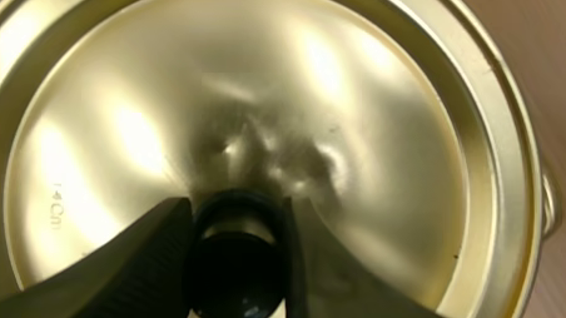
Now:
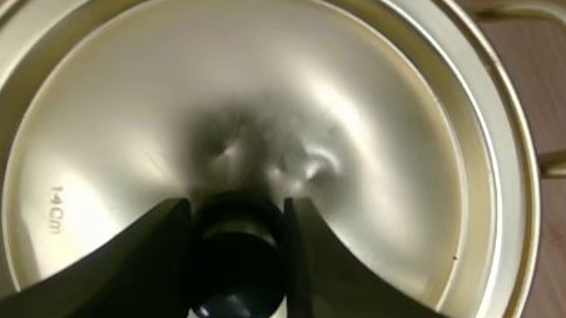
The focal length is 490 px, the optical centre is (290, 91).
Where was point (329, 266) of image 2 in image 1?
on the gripper
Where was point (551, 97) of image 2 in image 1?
[565, 210]
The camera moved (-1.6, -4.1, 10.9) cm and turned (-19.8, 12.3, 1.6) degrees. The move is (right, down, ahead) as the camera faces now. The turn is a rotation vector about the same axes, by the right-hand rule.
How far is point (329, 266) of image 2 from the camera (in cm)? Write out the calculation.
Same point in image 1: it moves with the camera, so can't triangulate
Depth by eye: about 8.3 cm
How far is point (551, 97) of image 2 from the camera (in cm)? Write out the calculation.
Same point in image 1: (565, 210)
Lens distortion: small
With the camera's turn undone = (565, 210) rotated by (19.8, -12.3, -1.6) degrees = (436, 29)
Disparity in x = 436 - 551 = -115 px
Pixels from centre = 436 - 290 = 146 px
Depth = (focal length * move right - pixels from centre * move ahead) / disparity = (490 * (-1.6) - 146 * 10.9) / (-115) = (-784 - 1591.4) / (-115) = -2375.4 / (-115) = 20.7 cm
